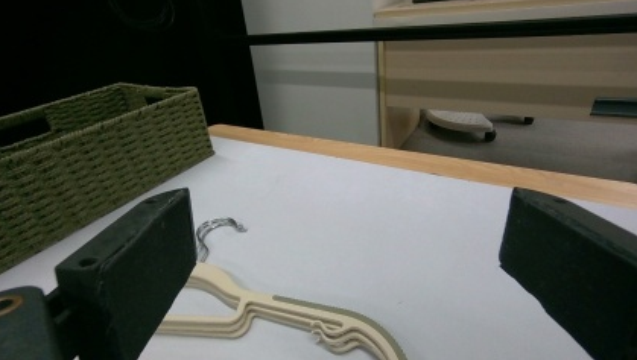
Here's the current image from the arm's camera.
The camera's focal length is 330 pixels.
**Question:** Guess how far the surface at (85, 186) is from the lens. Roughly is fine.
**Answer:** about 432mm

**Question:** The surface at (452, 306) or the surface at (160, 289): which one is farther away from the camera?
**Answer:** the surface at (452, 306)

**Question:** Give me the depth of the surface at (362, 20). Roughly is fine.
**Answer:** about 1344mm

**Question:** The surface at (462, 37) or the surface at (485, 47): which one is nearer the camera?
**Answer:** the surface at (462, 37)

